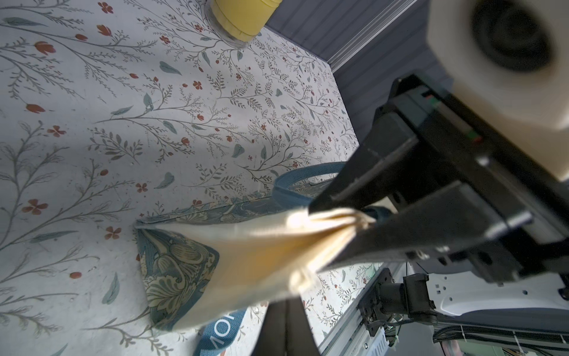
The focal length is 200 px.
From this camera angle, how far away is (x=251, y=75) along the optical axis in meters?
0.45

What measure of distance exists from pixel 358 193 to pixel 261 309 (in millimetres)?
282

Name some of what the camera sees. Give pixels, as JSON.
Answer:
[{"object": "pinched bag", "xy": [246, 246]}]

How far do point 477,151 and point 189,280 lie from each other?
274 millimetres

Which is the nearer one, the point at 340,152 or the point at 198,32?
the point at 198,32

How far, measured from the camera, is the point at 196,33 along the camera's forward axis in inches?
15.05

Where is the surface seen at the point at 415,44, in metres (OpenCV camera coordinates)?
(0.437, -0.414, 0.666)

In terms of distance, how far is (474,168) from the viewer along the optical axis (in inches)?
2.92

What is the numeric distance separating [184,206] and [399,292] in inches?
19.53

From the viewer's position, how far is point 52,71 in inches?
8.68

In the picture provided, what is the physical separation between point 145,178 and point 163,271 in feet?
0.35

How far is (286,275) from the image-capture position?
0.08 meters

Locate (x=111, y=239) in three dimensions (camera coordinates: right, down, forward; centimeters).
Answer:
(-18.2, 6.1, 21.0)

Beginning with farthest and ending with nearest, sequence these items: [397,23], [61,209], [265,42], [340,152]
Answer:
[397,23] > [340,152] > [265,42] > [61,209]

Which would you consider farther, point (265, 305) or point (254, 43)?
point (254, 43)

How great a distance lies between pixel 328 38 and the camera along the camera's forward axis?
72.0 cm

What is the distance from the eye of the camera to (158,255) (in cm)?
22.9

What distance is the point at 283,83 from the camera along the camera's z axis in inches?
21.16
